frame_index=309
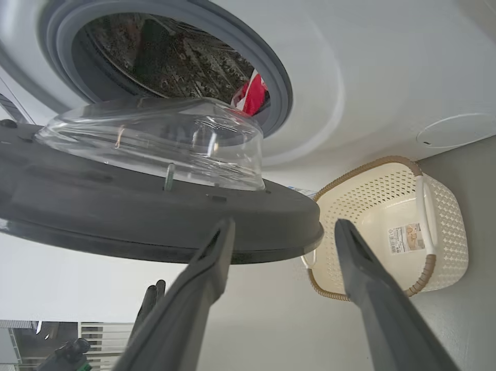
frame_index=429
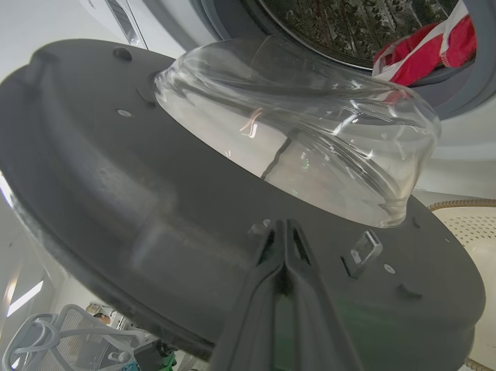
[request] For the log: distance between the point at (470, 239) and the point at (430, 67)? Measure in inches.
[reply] My estimate is 14.0 inches.
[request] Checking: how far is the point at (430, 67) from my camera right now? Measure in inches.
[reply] The point at (430, 67) sits about 12.7 inches away.
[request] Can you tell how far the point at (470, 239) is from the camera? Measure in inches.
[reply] Approximately 17.7 inches.
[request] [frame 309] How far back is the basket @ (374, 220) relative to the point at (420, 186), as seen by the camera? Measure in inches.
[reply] Around 9.5 inches deeper.
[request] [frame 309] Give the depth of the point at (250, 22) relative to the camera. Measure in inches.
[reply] The camera is 10.2 inches from the point at (250, 22).
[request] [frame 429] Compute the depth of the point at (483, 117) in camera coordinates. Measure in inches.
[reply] 9.7 inches or so.
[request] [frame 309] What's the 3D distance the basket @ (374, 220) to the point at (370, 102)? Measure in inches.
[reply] It comes to 13.7 inches.
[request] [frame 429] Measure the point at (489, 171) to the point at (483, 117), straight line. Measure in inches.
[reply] roughly 6.1 inches
